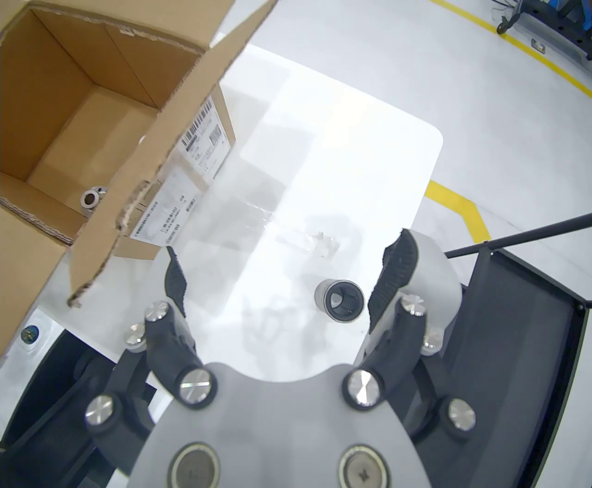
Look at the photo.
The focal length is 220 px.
Can you tell if the spot at pixel (x=288, y=360) is closer to the camera than the spot at pixel (x=337, y=116)?
[A] No [B] Yes
=> B
distance from camera to the spot at pixel (x=136, y=25)?
[A] 0.109 m [B] 0.442 m [C] 0.887 m [D] 0.220 m
=> D
Work out how far the spot at pixel (x=419, y=66) is from the camera's viewpoint.
[A] 0.698 m [B] 1.161 m
=> B
Give the depth of the spot at pixel (x=132, y=375) relative to the camera.
[A] 0.038 m [B] 0.020 m [C] 0.073 m
=> C
Compare the spot at pixel (x=447, y=248) with the spot at pixel (x=79, y=411): which one is closer to the camera?
[A] the spot at pixel (x=79, y=411) [B] the spot at pixel (x=447, y=248)
=> A
